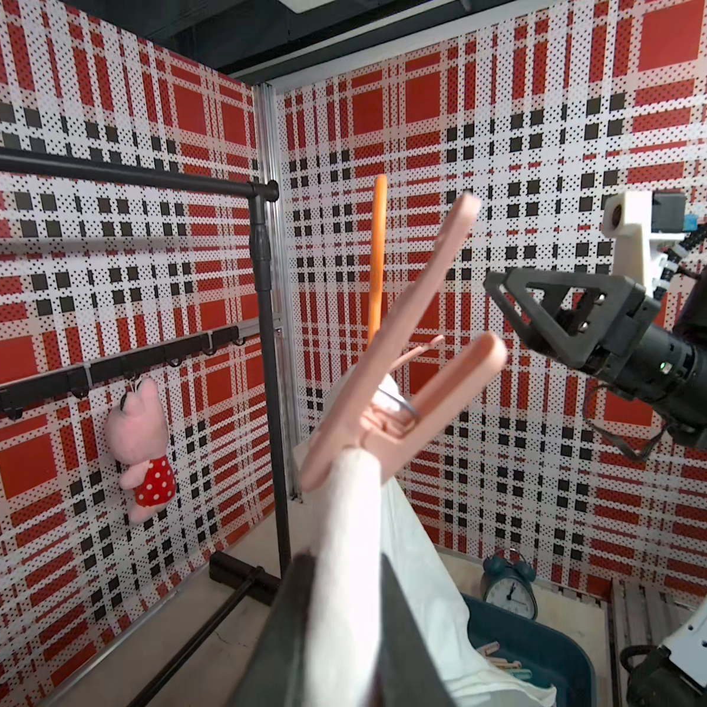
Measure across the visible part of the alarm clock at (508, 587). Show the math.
Real size ≈ 8.1 cm
Edge pixels: (481, 587), (531, 587)
Size in the image = 531 - 481 = 50 px
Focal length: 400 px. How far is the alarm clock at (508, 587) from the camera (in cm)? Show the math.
Distance from the camera = focal length × real size / size in the image = 400 × 8.1 / 50 = 64.8 cm
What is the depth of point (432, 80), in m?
0.727
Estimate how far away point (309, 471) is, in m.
0.099
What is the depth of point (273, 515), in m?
1.012
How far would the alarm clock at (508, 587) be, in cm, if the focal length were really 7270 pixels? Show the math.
Distance from the camera = focal length × real size / size in the image = 7270 × 8.1 / 50 = 1177.7 cm
